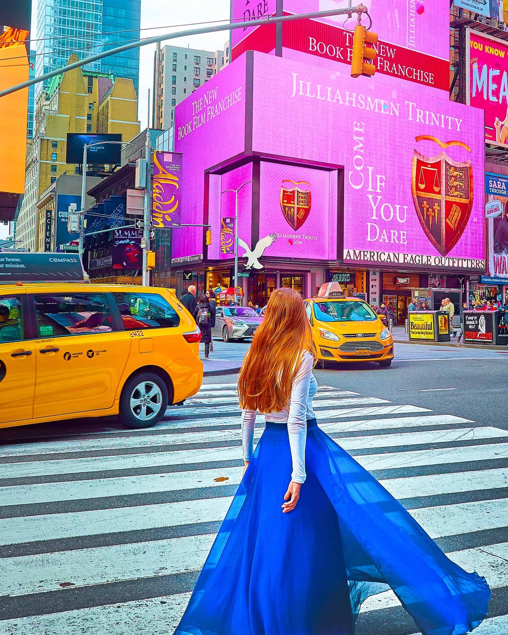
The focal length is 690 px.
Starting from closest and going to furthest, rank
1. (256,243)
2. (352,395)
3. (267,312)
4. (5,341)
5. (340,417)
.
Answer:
(267,312) → (5,341) → (340,417) → (352,395) → (256,243)

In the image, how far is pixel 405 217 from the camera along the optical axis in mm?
54459

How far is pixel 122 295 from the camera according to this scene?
8.68 metres

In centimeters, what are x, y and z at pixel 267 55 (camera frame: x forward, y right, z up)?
(4818, 98, 1866)

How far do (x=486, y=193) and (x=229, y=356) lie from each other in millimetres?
48614

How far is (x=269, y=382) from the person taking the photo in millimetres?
3150

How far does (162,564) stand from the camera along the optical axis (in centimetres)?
435

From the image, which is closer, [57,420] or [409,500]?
[409,500]

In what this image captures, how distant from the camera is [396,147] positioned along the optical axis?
54211 millimetres

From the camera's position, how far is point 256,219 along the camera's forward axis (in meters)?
48.0

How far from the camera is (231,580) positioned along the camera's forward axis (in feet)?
9.96

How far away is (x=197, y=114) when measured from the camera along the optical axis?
57.2 m

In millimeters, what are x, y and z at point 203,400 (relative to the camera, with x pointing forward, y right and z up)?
(11476, -837, -1355)

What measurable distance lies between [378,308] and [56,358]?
36353 mm

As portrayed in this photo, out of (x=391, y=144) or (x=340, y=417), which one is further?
(x=391, y=144)

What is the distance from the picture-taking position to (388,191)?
5355 cm

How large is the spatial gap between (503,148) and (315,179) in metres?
24.2

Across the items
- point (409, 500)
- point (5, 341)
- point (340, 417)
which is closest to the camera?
point (409, 500)

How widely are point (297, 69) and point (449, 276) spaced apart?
22.2m

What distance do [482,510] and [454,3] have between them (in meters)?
65.7

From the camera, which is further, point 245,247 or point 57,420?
point 245,247

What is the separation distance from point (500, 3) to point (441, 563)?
7294 centimetres

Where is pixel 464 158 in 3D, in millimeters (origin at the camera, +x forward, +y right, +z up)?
(58412, 18043, 13672)
